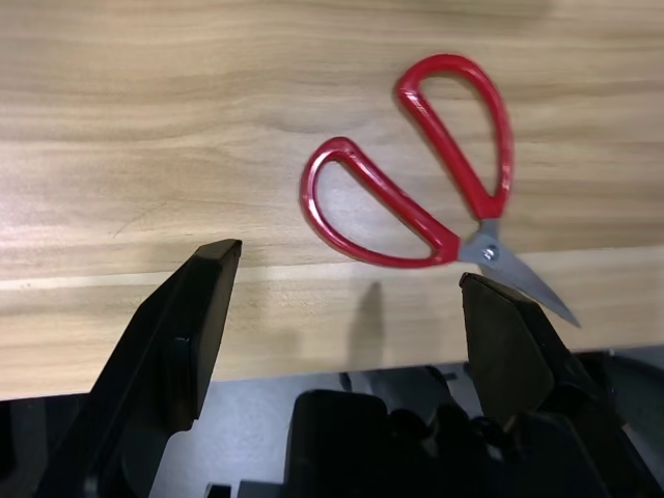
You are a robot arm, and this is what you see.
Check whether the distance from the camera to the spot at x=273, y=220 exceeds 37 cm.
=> No.
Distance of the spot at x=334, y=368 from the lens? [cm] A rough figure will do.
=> 19 cm.
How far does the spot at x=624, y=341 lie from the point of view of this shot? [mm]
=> 201 mm.
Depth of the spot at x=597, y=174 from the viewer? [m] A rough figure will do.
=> 0.20 m.
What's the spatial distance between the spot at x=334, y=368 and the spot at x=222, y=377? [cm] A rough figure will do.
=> 5 cm.
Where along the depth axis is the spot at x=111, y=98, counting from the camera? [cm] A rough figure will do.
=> 19 cm.
